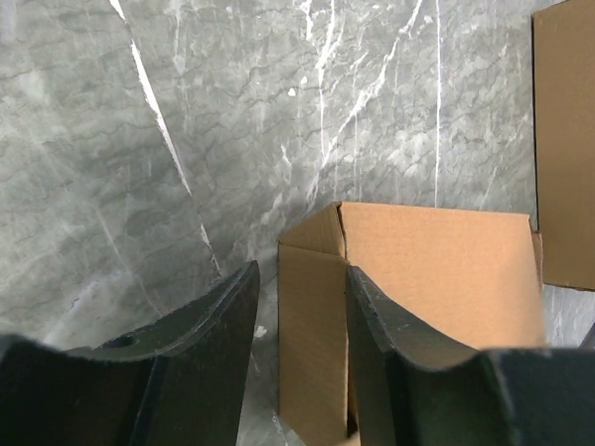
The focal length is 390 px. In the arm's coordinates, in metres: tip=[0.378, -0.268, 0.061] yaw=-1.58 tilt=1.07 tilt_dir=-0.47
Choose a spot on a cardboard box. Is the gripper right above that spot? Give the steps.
Cardboard box: at (583, 35)
Going straight down, the gripper lands at: (244, 265)
Gap right in the picture ≈ 0.289 m
Gap up in the picture ≈ 0.188 m
Picture right, in the arm's axes = (cos(yaw), sin(yaw)) = (cos(-1.58), sin(-1.58)) = (-0.009, -1.000)
Picture up, in the arm's axes = (-sin(yaw), cos(yaw)) = (1.000, -0.009)
Move = gap right × picture right + gap up × picture up = 0.289 × (-0.009, -1.000) + 0.188 × (1.000, -0.009) = (0.185, -0.291) m
New position = tip + move = (0.378, -0.268) + (0.185, -0.291) = (0.563, -0.559) m
Length of the move = √(0.185² + (-0.291)²) = 0.345 m
Lined up (within 0.02 m)? 0.345 ≥ 0.02, so no
